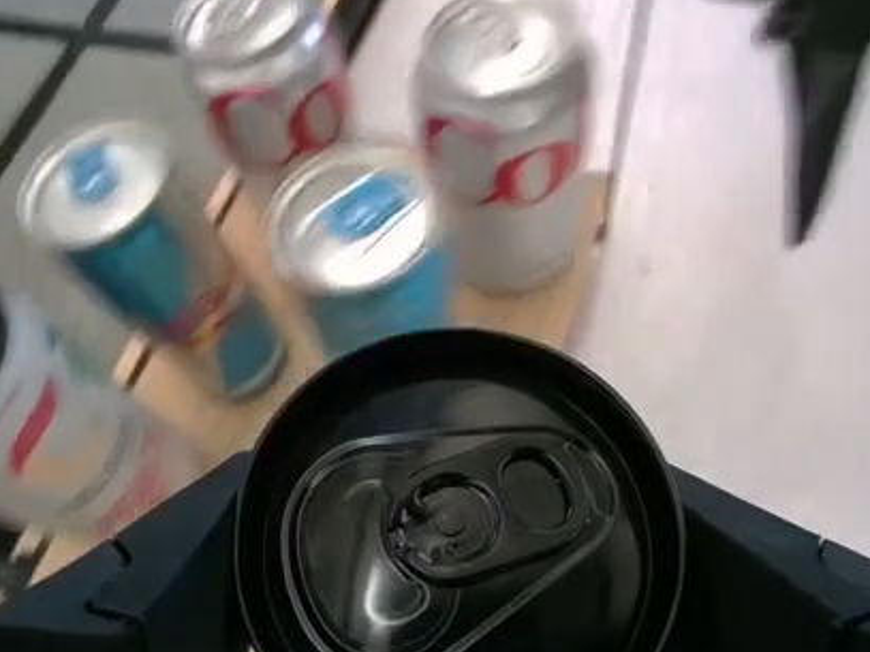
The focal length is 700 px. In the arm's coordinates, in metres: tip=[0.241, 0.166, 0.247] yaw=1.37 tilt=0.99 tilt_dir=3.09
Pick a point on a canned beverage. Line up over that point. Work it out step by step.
Canned beverage: at (452, 535)
Where the gripper would land: (445, 487)
Error right in the image ≈ 0.003 m
Error up in the image ≈ -0.015 m
Image right, in the arm's axes = (cos(yaw), sin(yaw)) = (cos(1.37), sin(1.37)) = (0.199, 0.980)
Image up, in the arm's axes = (-sin(yaw), cos(yaw)) = (-0.980, 0.199)
Move = error right × image right + error up × image up = 0.003 × (0.199, 0.980) + (-0.015) × (-0.980, 0.199) = (0.015, 0.000) m
Target = tip + move = (0.241, 0.166) + (0.015, 0.000) = (0.256, 0.166) m
Length of the move = √(0.015² + 0.000²) = 0.015 m
Lined up before moving (within 0.02 m)? 0.015 < 0.02, so yes
